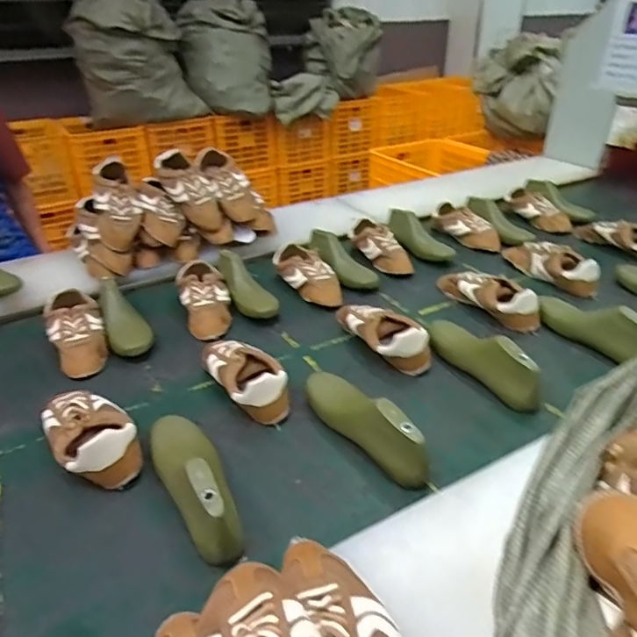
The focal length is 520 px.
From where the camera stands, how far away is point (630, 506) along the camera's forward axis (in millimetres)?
333

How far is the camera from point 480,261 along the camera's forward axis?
1.39m

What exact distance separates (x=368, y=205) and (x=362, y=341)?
0.85 m

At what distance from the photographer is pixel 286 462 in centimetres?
83.1

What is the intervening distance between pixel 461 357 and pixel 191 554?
54.0 centimetres

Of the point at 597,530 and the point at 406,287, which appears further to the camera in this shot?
the point at 406,287

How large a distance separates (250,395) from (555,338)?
64.4 cm

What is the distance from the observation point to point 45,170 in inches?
96.62

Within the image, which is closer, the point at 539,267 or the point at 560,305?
the point at 560,305

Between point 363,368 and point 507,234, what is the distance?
80.1 cm

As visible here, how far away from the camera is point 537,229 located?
1544 millimetres

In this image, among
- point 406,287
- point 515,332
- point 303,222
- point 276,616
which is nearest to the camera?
point 276,616

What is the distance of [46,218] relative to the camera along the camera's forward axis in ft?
8.29

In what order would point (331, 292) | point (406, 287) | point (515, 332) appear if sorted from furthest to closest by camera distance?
point (406, 287) > point (331, 292) > point (515, 332)

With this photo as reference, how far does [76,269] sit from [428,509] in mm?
987

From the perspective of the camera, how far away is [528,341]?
40.77 inches

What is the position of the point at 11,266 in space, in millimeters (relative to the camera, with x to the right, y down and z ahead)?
(-703, -120, 1189)

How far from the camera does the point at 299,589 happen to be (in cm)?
51.4

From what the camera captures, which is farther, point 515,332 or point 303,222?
point 303,222

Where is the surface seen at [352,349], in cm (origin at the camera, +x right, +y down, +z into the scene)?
(6.5, 6.0, 99.2)

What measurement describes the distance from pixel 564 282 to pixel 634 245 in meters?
0.32

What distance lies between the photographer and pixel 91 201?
3.991 feet

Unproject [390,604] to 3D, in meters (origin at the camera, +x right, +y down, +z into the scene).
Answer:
(0.074, 0.297, 0.537)
